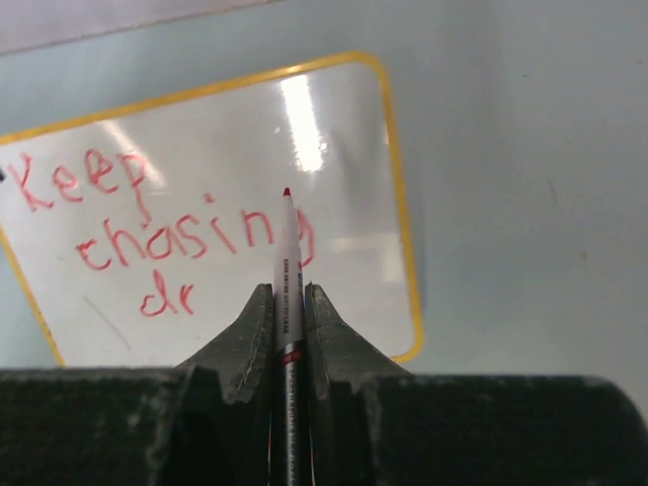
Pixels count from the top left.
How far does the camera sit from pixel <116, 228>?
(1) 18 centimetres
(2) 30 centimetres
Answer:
2
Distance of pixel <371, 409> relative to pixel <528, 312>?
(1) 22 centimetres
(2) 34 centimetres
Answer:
2
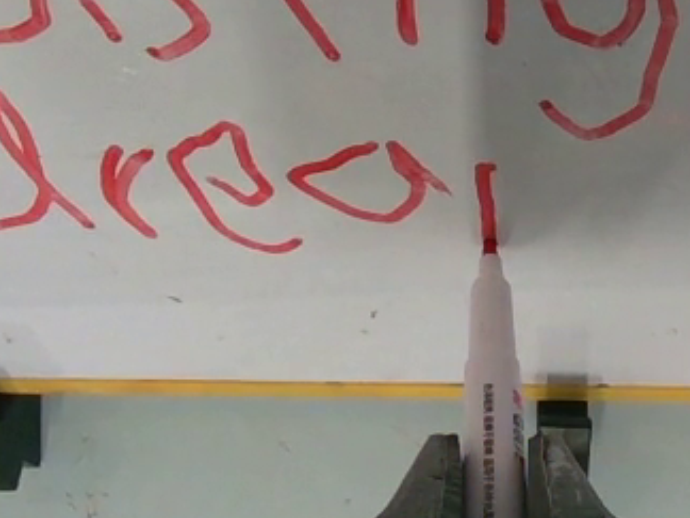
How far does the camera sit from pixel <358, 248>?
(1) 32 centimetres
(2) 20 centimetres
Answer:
2
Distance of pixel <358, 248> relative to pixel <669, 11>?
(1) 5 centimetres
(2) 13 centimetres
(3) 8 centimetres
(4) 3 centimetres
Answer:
3
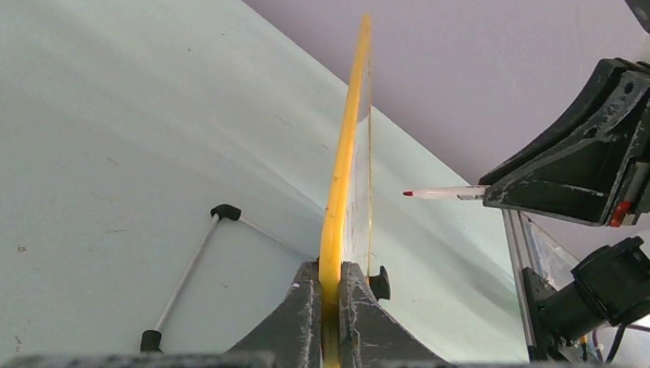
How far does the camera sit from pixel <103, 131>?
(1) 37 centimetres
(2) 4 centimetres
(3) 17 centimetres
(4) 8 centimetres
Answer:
1
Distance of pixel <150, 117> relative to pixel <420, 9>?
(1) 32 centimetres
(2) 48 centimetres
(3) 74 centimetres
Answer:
2
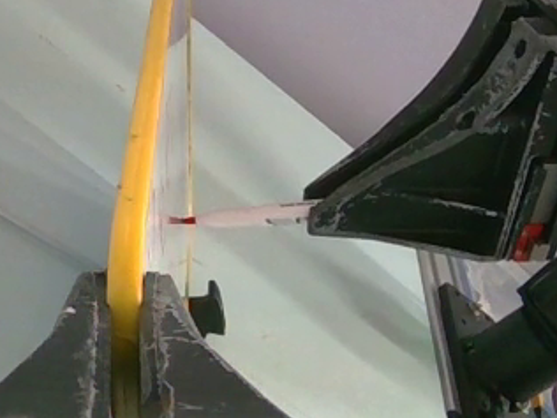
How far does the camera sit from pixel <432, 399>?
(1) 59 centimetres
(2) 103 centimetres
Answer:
1
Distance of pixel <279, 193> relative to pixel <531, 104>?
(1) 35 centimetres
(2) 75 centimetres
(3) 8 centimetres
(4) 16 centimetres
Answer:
1
